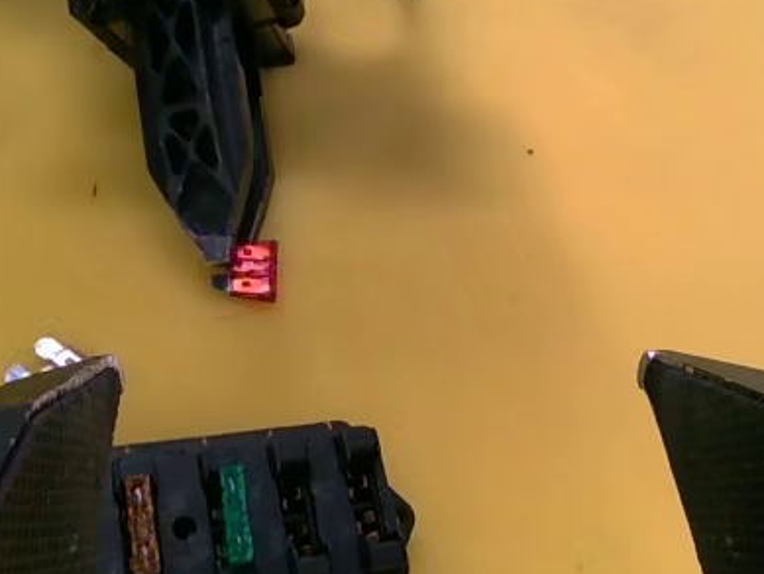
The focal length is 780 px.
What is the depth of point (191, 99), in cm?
20.0
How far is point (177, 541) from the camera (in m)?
0.151
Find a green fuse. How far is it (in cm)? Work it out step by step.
Position in the image: (240, 547)
Edge pixels: (233, 464), (240, 564)
Span in pixels = sqrt((240 - 233)^2 + (564 - 464)^2) = 100 px
Real span ≈ 2.0 cm
Depth = focal length * real span / span in pixels = 780 * 2.0 / 100 = 15.6 cm
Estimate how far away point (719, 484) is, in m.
0.087
